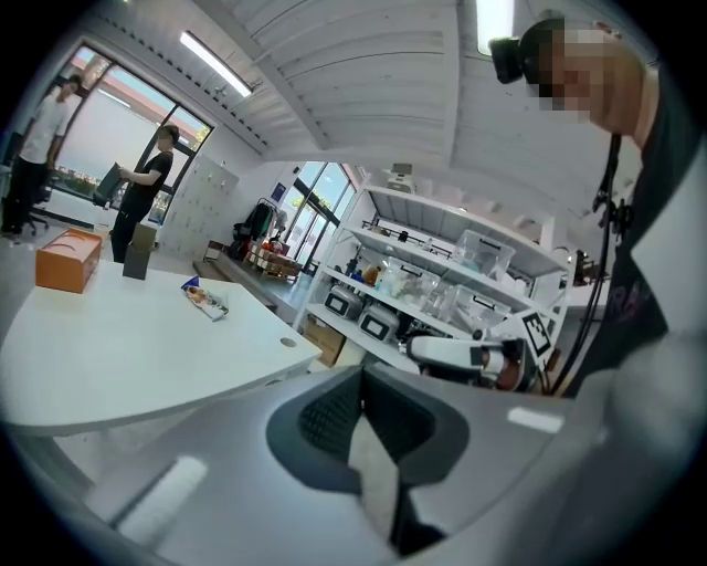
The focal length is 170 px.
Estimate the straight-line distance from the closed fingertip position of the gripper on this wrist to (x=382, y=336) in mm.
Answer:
1321

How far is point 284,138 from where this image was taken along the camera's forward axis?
249.7cm

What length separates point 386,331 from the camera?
135.5cm

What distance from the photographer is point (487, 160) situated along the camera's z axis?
1.370m

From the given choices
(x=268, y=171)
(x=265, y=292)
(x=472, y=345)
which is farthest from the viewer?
(x=268, y=171)

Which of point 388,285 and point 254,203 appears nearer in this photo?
point 388,285

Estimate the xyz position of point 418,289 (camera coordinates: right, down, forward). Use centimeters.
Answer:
(45.5, 4.3, 123.1)

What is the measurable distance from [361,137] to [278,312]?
2.810m

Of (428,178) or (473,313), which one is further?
(428,178)

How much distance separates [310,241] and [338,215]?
1841mm

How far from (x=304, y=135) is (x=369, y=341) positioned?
3.358 metres

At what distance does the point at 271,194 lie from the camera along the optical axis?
12.105 feet

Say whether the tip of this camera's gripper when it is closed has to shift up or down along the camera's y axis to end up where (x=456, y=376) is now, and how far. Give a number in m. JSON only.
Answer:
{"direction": "down", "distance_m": 0.049}

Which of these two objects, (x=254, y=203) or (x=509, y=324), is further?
(x=254, y=203)

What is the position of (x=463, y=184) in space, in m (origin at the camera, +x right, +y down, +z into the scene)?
(1.258, -1.193, 1.638)

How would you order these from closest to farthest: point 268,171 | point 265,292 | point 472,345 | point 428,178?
1. point 472,345
2. point 428,178
3. point 265,292
4. point 268,171

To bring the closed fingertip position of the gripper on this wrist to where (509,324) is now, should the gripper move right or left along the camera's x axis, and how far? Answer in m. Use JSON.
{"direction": "right", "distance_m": 0.176}

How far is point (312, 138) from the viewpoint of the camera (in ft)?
6.740

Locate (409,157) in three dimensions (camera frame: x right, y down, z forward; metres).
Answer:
(0.652, -1.614, 1.797)

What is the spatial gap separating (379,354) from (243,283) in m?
2.373

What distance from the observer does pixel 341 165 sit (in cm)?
561.3

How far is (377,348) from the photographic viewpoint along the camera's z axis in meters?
1.235

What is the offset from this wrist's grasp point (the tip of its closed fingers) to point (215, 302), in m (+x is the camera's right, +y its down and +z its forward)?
(-0.479, 0.009, 0.345)

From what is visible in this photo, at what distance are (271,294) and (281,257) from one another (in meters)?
1.254

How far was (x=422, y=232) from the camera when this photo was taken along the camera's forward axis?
6.084 feet

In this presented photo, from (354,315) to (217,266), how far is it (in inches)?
106.47

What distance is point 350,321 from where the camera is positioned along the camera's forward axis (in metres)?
1.570
